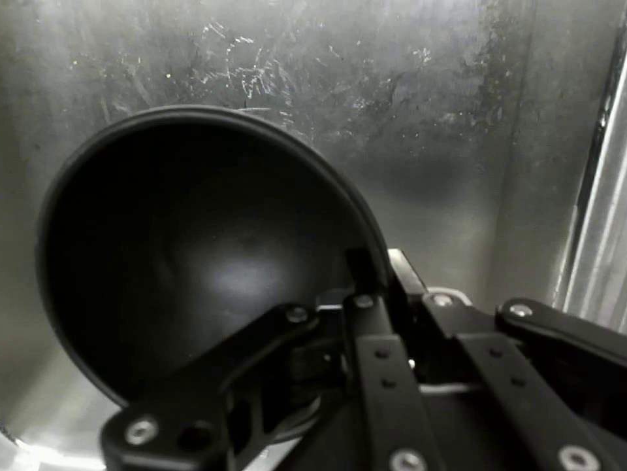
> Say the depth of the spot at <413, 54>. In metres, please. Reply in plain English.
It's about 0.309 m away.
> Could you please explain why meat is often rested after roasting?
Resting lets the juices settle back into the meat, so it stays moister when it is sliced.
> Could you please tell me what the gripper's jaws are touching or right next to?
The rim of the black bowl
> Depth estimate for the black bowl seen at <193, 241>, please. In metres, please. Reply in plain English.
About 0.201 m from the camera.
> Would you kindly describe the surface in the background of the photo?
It is a scuffed, grey metal surface that looks like stainless steel.
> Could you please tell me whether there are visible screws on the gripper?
Yes, there are several.
> Is the camera closer to the spot at <484, 96> than to the spot at <254, 158>?
No.
